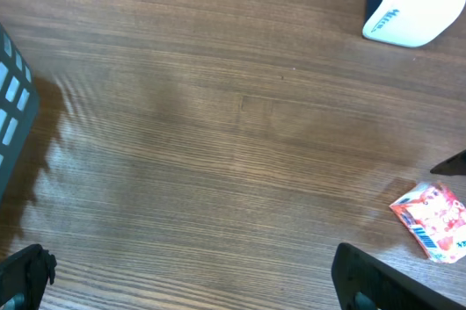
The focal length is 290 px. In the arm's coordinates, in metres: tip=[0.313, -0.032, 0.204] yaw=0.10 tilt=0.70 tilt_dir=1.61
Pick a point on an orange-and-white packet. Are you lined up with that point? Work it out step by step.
Orange-and-white packet: at (430, 210)
Spot straight below the gripper: (179, 239)
Offset right in the picture ≈ 0.258 m
Offset up in the picture ≈ 0.030 m
Picture right, in the arm's axes = (cos(yaw), sin(yaw)) = (cos(0.10), sin(0.10)) = (0.995, 0.100)
Picture up, in the arm's axes = (-sin(yaw), cos(yaw)) = (-0.100, 0.995)
Move = offset right · picture right + offset up · picture up = 0.258 · (0.995, 0.100) + 0.030 · (-0.100, 0.995) = (0.254, 0.056) m
Target = tip + move = (0.313, -0.032) + (0.254, 0.056) = (0.567, 0.024) m
Length of the move = √(0.254² + 0.056²) = 0.260 m
Lined up (within 0.02 m)? 0.260 ≥ 0.02, so no
